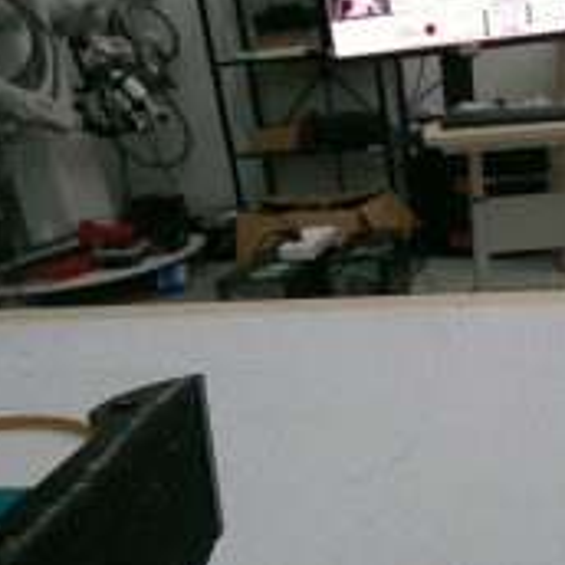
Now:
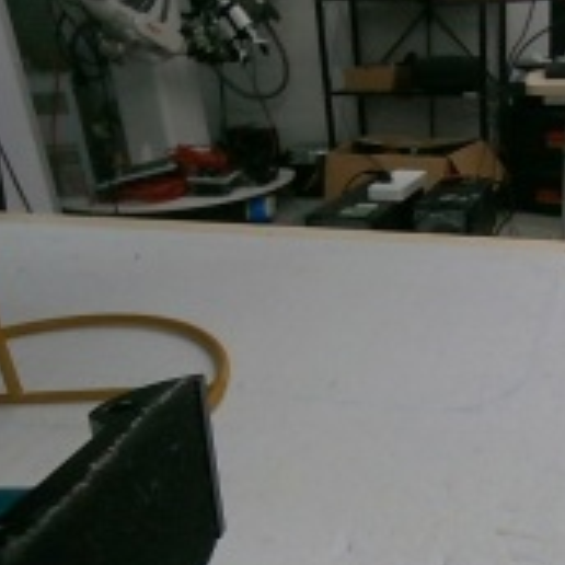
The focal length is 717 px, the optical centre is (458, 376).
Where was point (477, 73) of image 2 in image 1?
[380, 127]
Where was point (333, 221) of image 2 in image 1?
[244, 286]
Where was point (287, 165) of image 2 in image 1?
[197, 231]
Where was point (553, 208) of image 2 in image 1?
[466, 251]
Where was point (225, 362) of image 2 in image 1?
hidden
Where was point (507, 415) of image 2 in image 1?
[397, 481]
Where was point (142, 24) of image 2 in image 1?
[32, 102]
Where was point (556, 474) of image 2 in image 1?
[443, 536]
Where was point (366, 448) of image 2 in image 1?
[257, 531]
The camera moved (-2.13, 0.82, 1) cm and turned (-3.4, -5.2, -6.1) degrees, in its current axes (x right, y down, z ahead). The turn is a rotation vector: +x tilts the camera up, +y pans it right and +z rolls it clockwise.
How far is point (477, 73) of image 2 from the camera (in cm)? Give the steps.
Match in image 1: (380, 127)
Lens distortion: small
Corrected for the turn = (380, 127) rotated by (3.4, 5.2, 6.1) degrees = (474, 76)
Disparity in x = 474 − 477 = -3 px, too small to triangulate
Depth by eye ≈ 296.6 cm
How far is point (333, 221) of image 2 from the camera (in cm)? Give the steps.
Match in image 1: (244, 286)
Lens distortion: small
Corrected for the turn = (244, 286) rotated by (3.4, 5.2, 6.1) degrees = (324, 226)
Disparity in x = 324 − 333 = -9 px, too small to triangulate
Depth by eye ≈ 159.1 cm
